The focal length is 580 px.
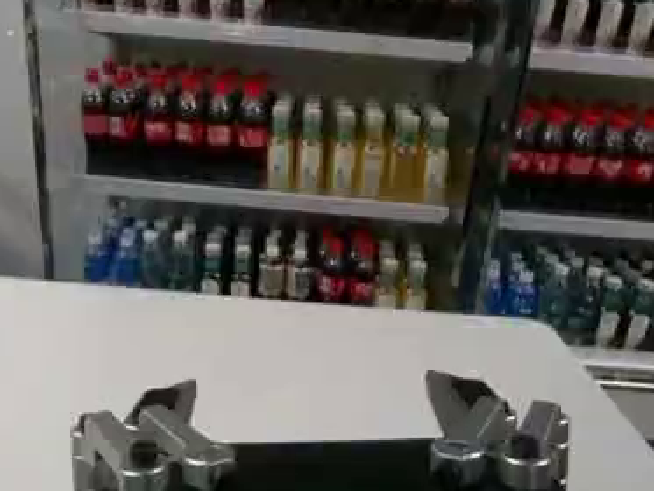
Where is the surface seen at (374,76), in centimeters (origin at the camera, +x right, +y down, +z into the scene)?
(12.7, -46.3, 162.2)

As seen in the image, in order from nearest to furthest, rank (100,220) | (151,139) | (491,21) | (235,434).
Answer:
(235,434) < (491,21) < (151,139) < (100,220)

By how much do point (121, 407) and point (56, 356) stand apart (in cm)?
10.3

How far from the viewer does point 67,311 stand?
0.59 metres

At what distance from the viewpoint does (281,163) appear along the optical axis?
53.10 inches

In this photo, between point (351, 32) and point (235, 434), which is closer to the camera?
point (235, 434)

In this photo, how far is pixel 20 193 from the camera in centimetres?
195.2

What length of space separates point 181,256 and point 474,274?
0.69m

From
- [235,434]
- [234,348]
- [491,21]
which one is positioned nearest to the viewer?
[235,434]

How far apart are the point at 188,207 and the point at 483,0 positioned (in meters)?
0.87

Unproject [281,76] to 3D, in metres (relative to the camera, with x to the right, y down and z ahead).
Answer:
(-0.128, -0.462, 1.608)

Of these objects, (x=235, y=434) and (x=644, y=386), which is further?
(x=644, y=386)

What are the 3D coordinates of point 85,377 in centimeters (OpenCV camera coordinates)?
(-20.8, 11.3, 48.3)

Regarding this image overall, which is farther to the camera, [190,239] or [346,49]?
[190,239]

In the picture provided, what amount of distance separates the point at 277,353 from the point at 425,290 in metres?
0.95

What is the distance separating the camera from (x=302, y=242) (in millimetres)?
1475

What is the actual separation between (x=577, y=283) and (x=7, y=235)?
1838 millimetres

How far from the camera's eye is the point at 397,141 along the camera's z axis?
52.98 inches

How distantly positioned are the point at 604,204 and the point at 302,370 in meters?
1.14

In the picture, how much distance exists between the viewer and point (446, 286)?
1.40 m

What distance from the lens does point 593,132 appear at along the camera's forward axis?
53.38 inches

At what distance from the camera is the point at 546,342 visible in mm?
635

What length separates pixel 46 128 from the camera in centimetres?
125.1
